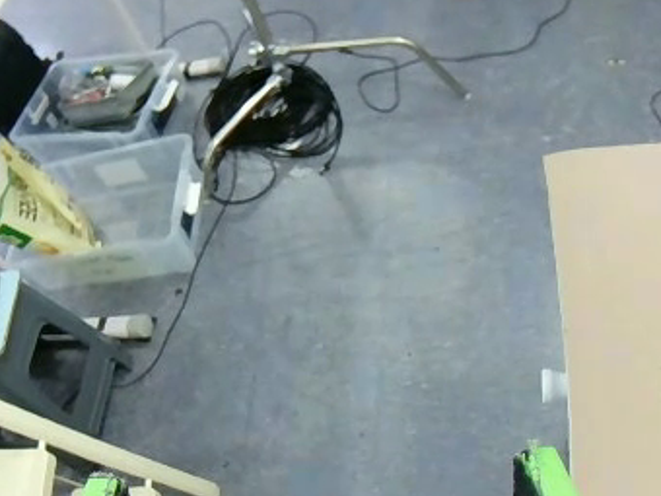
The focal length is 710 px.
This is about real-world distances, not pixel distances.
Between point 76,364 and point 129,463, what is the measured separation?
507 mm

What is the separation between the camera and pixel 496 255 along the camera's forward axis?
161.8cm

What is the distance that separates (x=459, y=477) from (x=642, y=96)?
44.39 inches

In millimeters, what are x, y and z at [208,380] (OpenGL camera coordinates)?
(-288, -313, -1637)

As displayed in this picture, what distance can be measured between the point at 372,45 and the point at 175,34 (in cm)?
95.6

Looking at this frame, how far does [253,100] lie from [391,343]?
2.642 feet

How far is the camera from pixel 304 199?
1.864 meters

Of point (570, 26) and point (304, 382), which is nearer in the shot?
point (304, 382)

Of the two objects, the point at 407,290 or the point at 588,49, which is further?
the point at 588,49

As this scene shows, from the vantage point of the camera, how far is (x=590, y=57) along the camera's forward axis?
1.880m

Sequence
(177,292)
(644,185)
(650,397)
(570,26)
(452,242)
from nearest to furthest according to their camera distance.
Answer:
1. (650,397)
2. (644,185)
3. (452,242)
4. (177,292)
5. (570,26)

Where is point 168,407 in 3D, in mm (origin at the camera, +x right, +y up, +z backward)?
(-388, -381, -1627)

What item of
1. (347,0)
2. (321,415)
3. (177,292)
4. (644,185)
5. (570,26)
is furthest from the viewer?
(347,0)

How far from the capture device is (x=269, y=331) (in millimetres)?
1670

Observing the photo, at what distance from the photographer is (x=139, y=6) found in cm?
266.0

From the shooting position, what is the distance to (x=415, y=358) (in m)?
1.530

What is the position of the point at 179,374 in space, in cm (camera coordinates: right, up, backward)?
(-36.6, -30.6, -166.8)

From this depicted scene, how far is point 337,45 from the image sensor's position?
6.171 ft

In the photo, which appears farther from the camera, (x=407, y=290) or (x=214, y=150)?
(x=214, y=150)

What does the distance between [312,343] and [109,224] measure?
2.532 ft

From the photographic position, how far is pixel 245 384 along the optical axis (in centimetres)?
160.6

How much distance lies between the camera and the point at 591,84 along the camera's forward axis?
1.826 m

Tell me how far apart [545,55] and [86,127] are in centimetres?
142.1
